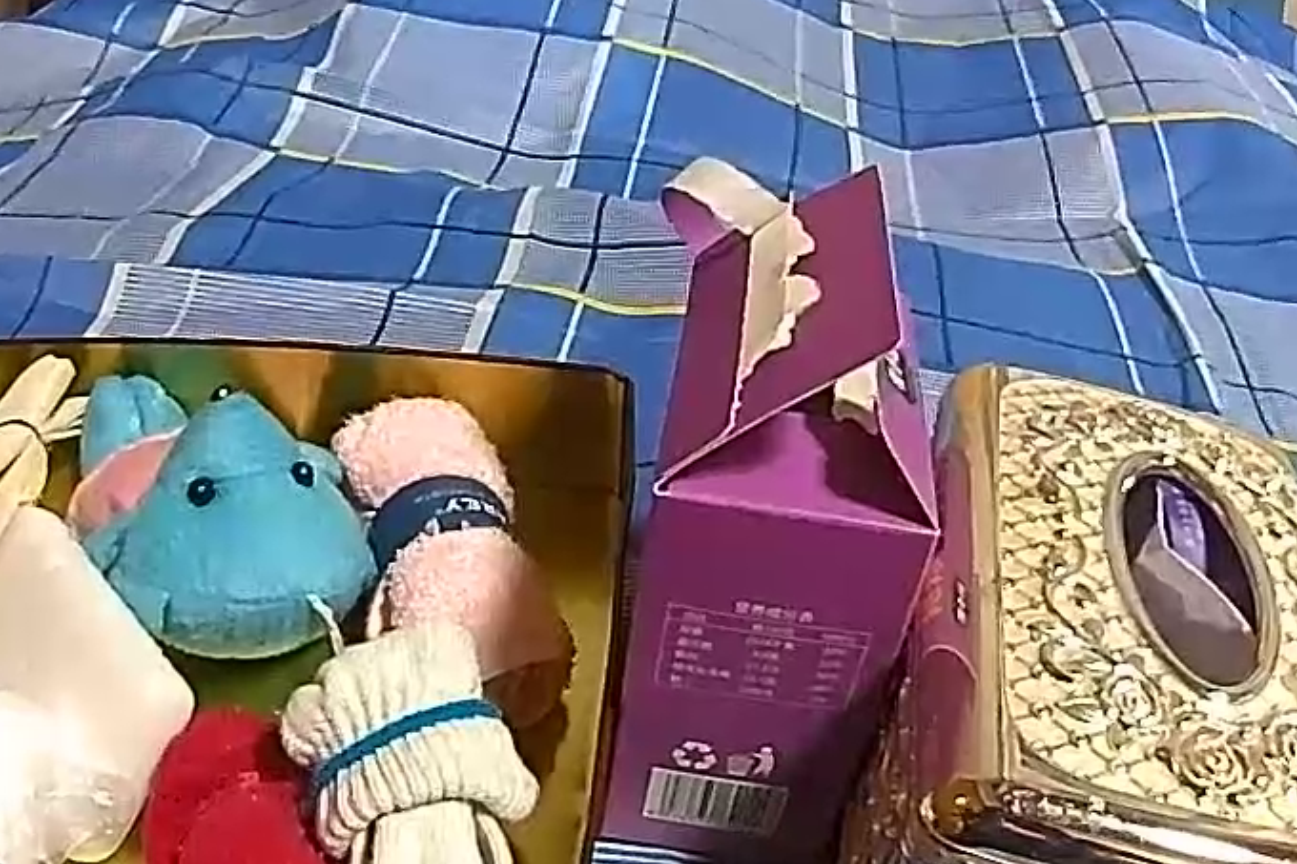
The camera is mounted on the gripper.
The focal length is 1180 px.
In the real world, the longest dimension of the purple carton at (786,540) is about 16.6 cm.
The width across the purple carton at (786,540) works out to 5.7 cm.
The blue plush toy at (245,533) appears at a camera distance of 31.4 cm.
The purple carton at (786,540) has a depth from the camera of 23.0 cm.
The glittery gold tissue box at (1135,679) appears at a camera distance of 21.1 cm.
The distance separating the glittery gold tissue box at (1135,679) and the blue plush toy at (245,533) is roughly 22.5 cm.
